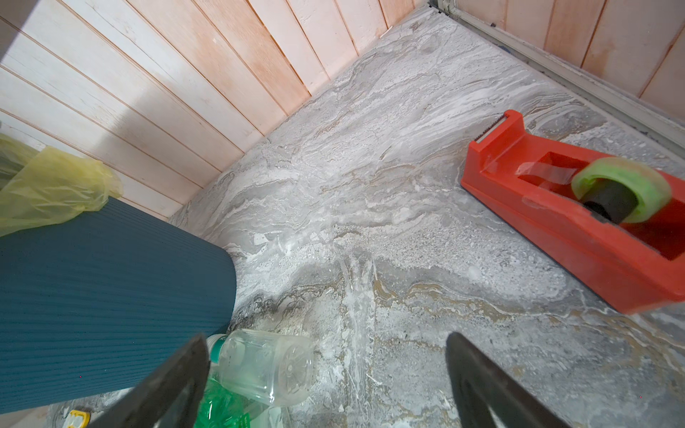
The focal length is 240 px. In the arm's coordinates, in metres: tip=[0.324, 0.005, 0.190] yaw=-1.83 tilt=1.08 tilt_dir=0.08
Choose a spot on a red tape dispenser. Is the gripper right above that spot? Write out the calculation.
Red tape dispenser: at (598, 208)
Spot straight below the gripper: (422, 349)
Offset right in the image ≈ 0.136 m
Offset up in the image ≈ 0.070 m
Image right, in the arm's axes = (cos(yaw), sin(yaw)) = (cos(-1.83), sin(-1.83)) = (-0.256, -0.967)
Image up, in the arm's axes = (-sin(yaw), cos(yaw)) = (0.967, -0.256)
Move = offset right × image right + offset up × image up = 0.136 × (-0.256, -0.967) + 0.070 × (0.967, -0.256) = (0.033, -0.149) m
New position = tip + move = (0.324, 0.005) + (0.033, -0.149) = (0.357, -0.144) m
Distance to move = √(0.033² + (-0.149)²) = 0.153 m
Lined up (within 0.02 m)? 0.153 ≥ 0.02, so no
